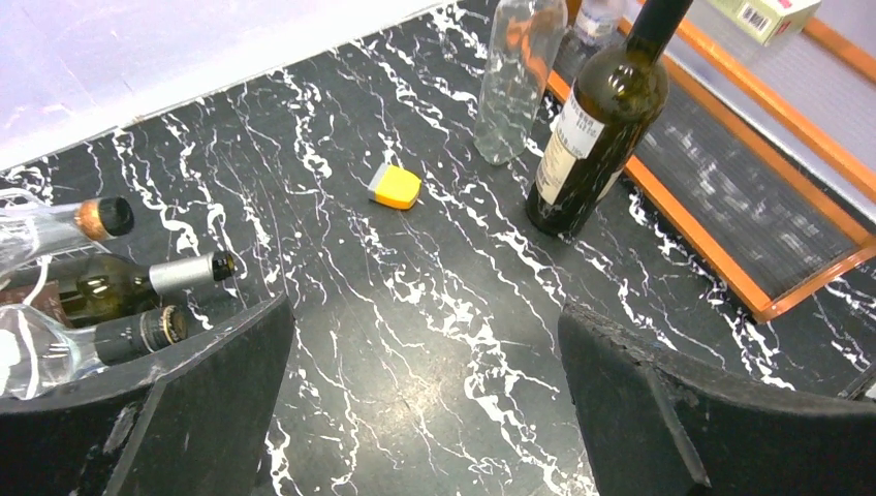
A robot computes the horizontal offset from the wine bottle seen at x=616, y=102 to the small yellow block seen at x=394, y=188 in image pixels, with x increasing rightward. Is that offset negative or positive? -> negative
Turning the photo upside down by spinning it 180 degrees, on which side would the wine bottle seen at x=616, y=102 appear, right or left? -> left
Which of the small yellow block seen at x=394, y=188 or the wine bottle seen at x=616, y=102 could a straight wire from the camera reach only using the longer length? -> the small yellow block
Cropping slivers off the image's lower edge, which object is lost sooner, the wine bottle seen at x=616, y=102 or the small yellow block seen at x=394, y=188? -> the small yellow block
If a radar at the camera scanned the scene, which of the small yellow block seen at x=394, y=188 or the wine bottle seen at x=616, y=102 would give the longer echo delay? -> the small yellow block
